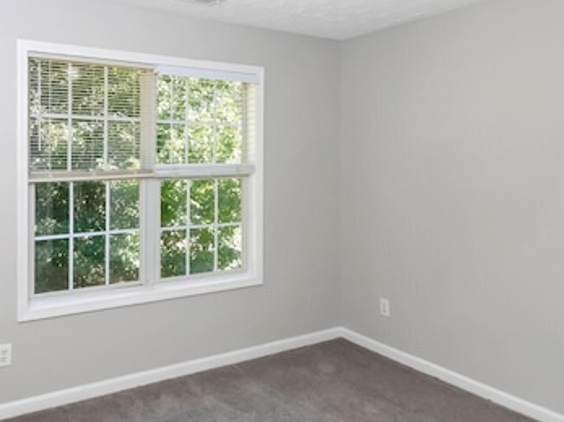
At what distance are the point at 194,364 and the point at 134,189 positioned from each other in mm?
1268

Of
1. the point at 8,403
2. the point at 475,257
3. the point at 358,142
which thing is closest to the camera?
the point at 8,403

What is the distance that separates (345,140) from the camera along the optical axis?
168 inches

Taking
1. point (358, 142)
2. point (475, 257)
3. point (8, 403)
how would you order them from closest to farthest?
point (8, 403), point (475, 257), point (358, 142)

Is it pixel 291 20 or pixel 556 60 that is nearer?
pixel 556 60

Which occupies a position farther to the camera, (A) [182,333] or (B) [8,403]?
(A) [182,333]

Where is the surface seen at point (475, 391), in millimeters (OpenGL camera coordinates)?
(1178, -1112, -3510)

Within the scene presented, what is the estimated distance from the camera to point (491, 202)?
336cm

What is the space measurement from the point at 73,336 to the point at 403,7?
2.88 meters

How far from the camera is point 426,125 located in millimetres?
3680

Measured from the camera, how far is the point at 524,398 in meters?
3.30

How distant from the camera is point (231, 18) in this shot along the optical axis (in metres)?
3.45

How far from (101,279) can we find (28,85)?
1.30m

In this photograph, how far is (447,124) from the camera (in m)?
3.55

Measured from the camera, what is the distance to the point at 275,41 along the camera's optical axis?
3.84 m

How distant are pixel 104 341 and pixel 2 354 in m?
0.59

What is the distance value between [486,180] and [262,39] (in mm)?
1791

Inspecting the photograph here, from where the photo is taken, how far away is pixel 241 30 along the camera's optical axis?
11.9 ft

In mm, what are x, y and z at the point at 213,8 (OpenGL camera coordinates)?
(-436, 1287, -3215)

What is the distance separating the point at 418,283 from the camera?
382 cm

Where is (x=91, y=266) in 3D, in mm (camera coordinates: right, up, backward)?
(-1219, -357, -3260)

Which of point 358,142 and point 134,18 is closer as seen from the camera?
point 134,18

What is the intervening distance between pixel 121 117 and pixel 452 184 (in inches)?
86.3
